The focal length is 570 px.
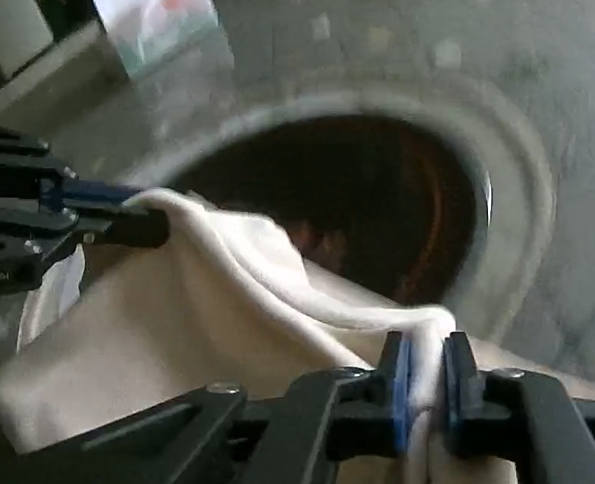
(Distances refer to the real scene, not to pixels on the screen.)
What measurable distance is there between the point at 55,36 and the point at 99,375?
184.51 inches

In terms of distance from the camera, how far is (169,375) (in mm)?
205

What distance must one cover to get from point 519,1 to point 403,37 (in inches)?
3.99

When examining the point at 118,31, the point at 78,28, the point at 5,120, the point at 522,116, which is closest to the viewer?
the point at 522,116

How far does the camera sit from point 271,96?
431 millimetres

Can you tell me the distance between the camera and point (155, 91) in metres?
0.530

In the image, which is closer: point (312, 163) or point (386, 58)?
point (312, 163)

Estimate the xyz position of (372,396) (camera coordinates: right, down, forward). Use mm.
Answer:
(13, 28, 101)

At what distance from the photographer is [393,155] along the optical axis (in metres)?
0.326

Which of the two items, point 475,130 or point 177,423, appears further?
point 475,130

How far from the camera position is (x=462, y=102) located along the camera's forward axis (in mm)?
337

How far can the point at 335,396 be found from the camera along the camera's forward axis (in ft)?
0.311

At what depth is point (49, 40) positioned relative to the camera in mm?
4031

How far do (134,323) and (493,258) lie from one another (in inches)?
6.09

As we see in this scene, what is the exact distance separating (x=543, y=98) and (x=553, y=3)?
5.62 inches

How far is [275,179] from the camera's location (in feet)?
1.159

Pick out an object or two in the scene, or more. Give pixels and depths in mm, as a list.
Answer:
- tissue box (155,15): 566 mm
- dark round inset (363,207): 304 mm

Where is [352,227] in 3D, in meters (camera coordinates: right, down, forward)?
(0.028, -0.007, 0.296)
